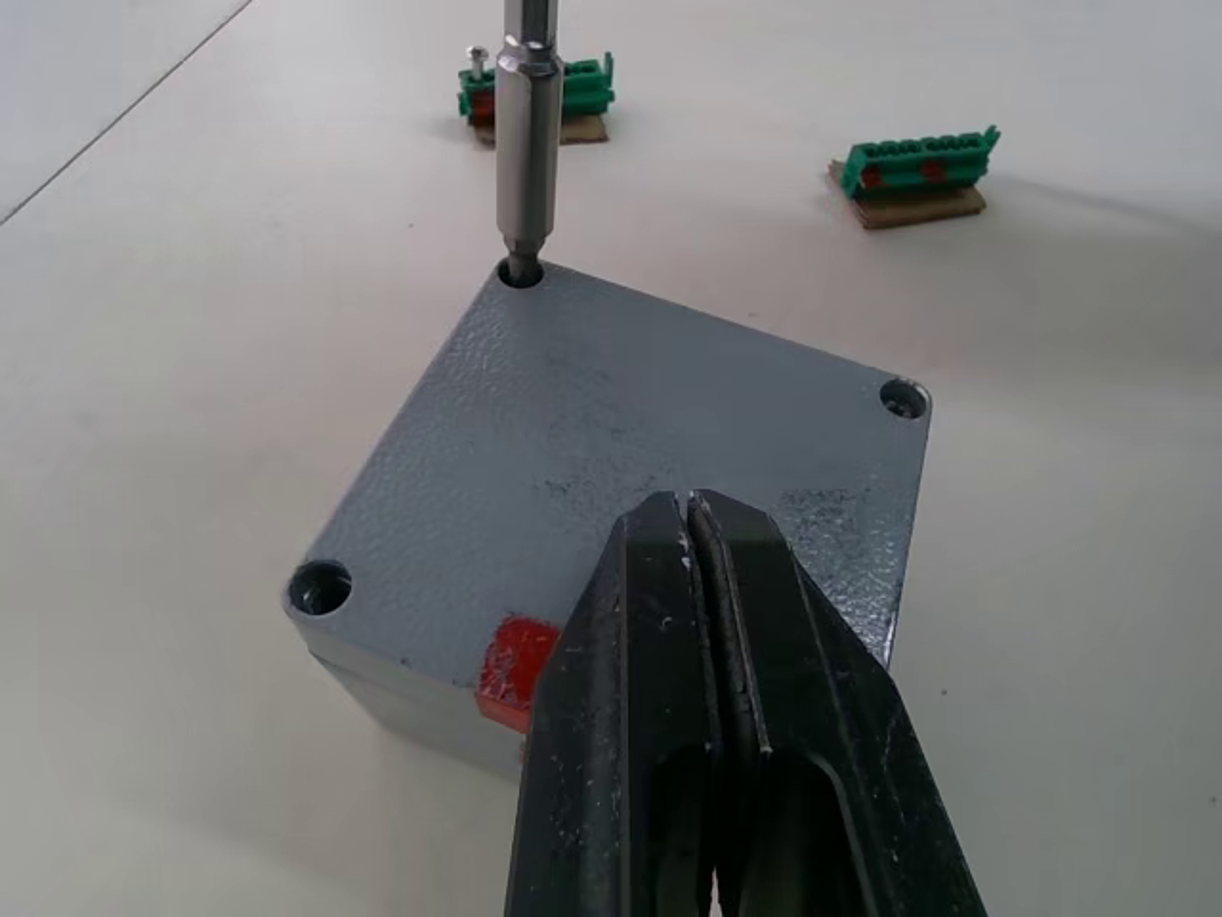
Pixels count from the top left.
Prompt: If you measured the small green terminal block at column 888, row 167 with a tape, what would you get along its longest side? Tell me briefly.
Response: close to 1.9 inches

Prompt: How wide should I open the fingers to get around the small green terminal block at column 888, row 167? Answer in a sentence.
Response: It's about 0.6 inches across.

